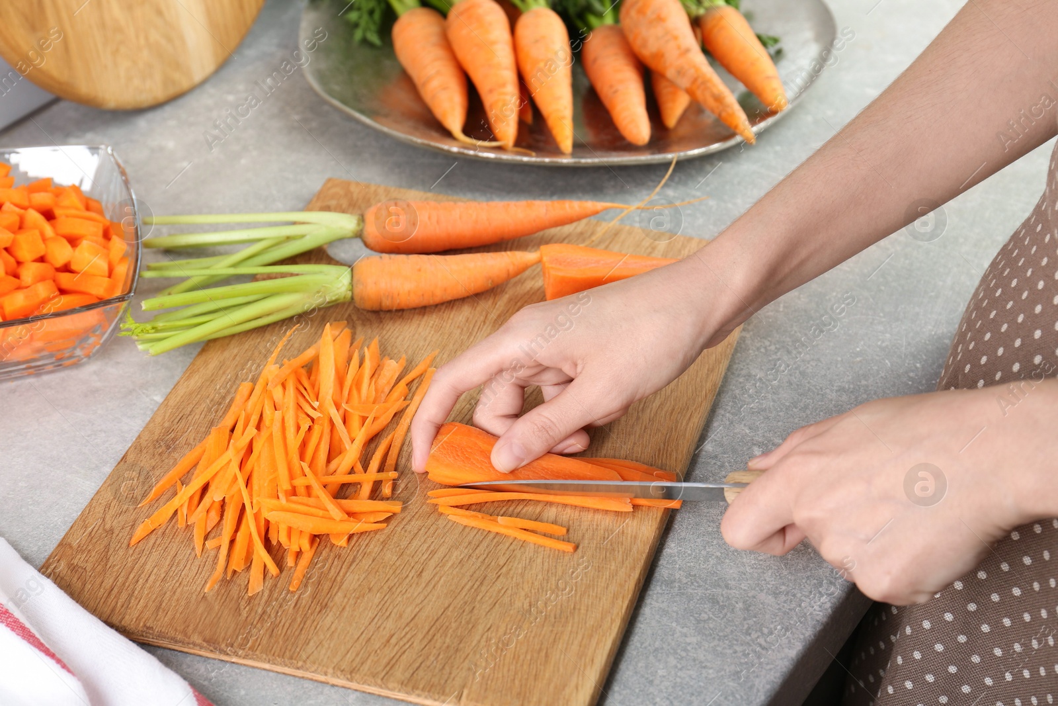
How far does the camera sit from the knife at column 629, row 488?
58.6cm
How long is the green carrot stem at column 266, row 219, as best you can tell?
12.6cm
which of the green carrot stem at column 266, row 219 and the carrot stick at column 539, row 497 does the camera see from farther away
the green carrot stem
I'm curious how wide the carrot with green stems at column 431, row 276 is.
2.6cm
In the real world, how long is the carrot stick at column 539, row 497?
9.5cm
